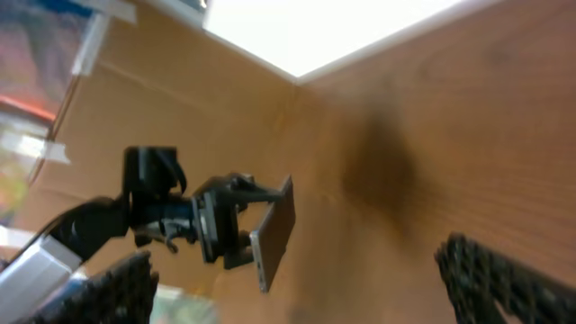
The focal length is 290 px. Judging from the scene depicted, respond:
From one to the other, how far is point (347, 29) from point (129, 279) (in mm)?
631

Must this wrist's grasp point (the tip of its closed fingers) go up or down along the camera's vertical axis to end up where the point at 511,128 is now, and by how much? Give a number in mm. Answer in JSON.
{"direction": "up", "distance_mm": 69}

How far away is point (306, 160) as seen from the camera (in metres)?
0.71

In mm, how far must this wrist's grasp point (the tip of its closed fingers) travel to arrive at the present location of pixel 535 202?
280

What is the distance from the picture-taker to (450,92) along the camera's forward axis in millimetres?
390

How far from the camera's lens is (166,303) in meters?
0.97

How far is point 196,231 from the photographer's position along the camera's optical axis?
0.37 metres

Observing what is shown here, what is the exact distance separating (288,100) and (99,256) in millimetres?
758

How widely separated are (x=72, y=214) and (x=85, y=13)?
717 millimetres

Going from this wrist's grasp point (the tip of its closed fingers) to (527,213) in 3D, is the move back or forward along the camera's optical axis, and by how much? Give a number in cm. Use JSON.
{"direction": "forward", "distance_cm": 16.8}

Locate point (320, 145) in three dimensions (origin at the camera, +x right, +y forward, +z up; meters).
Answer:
(0.082, 0.679, 0.035)

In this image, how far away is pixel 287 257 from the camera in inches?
24.74

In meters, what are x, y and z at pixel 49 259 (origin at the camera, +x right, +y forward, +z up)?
(-0.268, 0.328, -0.113)

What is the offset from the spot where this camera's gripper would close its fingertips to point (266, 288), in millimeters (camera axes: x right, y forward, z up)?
(-19, 214, -101)

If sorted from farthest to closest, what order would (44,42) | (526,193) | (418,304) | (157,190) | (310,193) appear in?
(44,42) → (310,193) → (157,190) → (418,304) → (526,193)

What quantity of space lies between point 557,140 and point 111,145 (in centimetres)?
96.9

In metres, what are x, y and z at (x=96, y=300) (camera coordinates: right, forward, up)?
(-0.044, 0.067, -0.033)

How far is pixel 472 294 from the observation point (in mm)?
76

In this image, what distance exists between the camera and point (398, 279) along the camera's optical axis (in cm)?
36.2

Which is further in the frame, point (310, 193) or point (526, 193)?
point (310, 193)

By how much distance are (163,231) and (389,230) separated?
304mm

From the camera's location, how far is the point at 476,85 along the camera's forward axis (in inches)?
14.10

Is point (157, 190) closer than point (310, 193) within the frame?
Yes

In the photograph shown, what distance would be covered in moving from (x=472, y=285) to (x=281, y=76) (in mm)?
963

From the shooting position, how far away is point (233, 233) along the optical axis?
403 mm

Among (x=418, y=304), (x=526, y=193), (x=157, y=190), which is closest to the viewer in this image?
(x=526, y=193)
